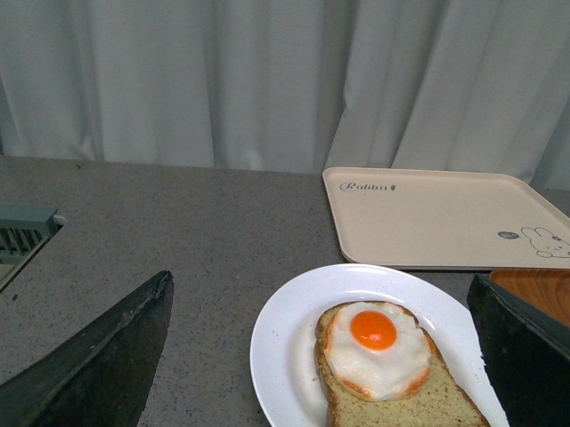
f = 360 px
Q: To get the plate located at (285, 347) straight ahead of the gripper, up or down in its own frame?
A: down
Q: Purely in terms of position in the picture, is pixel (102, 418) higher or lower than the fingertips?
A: lower
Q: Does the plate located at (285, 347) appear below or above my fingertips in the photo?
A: below
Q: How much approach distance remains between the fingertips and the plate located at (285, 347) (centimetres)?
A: 14.1 centimetres
